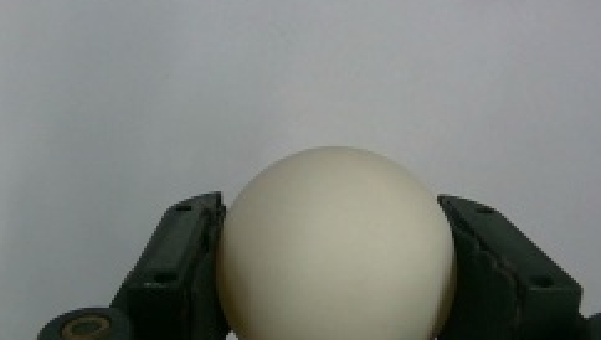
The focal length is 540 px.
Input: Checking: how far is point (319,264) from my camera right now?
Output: 2.7 in
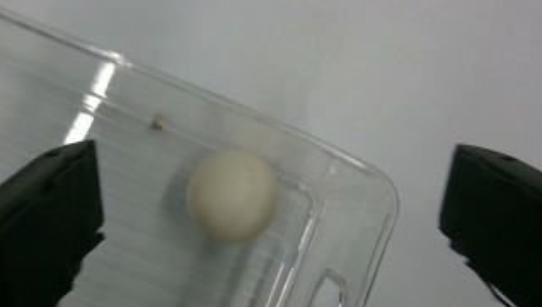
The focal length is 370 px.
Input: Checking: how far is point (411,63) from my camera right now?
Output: 8.2 in
